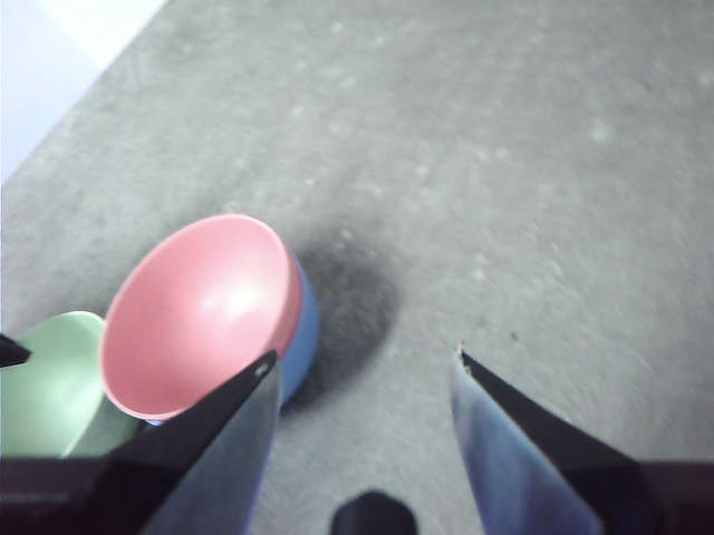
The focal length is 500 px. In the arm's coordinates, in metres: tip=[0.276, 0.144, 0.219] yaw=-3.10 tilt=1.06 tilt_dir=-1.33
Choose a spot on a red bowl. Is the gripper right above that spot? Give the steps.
Red bowl: pixel (201, 313)
Where the gripper would land: (478, 523)
Error right in the image: about -0.190 m
Error up in the image: about 0.149 m
Image right, in the arm's axes = (cos(yaw), sin(yaw)) = (cos(-3.10), sin(-3.10)) = (-0.999, -0.042)
Image up, in the arm's axes = (-sin(yaw), cos(yaw)) = (0.042, -0.999)
Move = error right * image right + error up * image up = -0.190 * (-0.999, -0.042) + 0.149 * (0.042, -0.999) = (0.196, -0.141) m
Goal = tip + move = (0.276, 0.144) + (0.196, -0.141) = (0.472, 0.003) m
Distance to move = sqrt(0.196^2 + (-0.141)^2) = 0.241 m
Lined up (within 0.02 m)? 0.241 >= 0.02, so no
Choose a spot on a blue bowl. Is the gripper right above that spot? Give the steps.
Blue bowl: pixel (302, 334)
Where the gripper would land: (478, 523)
Error right in the image: about -0.087 m
Error up in the image: about 0.098 m
Image right, in the arm's axes = (cos(yaw), sin(yaw)) = (cos(-3.10), sin(-3.10)) = (-0.999, -0.042)
Image up, in the arm's axes = (-sin(yaw), cos(yaw)) = (0.042, -0.999)
Move = error right * image right + error up * image up = -0.087 * (-0.999, -0.042) + 0.098 * (0.042, -0.999) = (0.091, -0.094) m
Goal = tip + move = (0.276, 0.144) + (0.091, -0.094) = (0.367, 0.050) m
Distance to move = sqrt(0.091^2 + (-0.094)^2) = 0.131 m
Lined up (within 0.02 m)? 0.131 >= 0.02, so no
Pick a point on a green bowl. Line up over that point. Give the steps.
Green bowl: pixel (49, 385)
Where the gripper would land: (478, 523)
Error right in the image: about -0.358 m
Error up in the image: about 0.126 m
Image right, in the arm's axes = (cos(yaw), sin(yaw)) = (cos(-3.10), sin(-3.10)) = (-0.999, -0.042)
Image up, in the arm's axes = (-sin(yaw), cos(yaw)) = (0.042, -0.999)
Move = error right * image right + error up * image up = -0.358 * (-0.999, -0.042) + 0.126 * (0.042, -0.999) = (0.363, -0.111) m
Goal = tip + move = (0.276, 0.144) + (0.363, -0.111) = (0.639, 0.033) m
Distance to move = sqrt(0.363^2 + (-0.111)^2) = 0.380 m
Lined up before the move (within 0.02 m)? 0.380 >= 0.02, so no
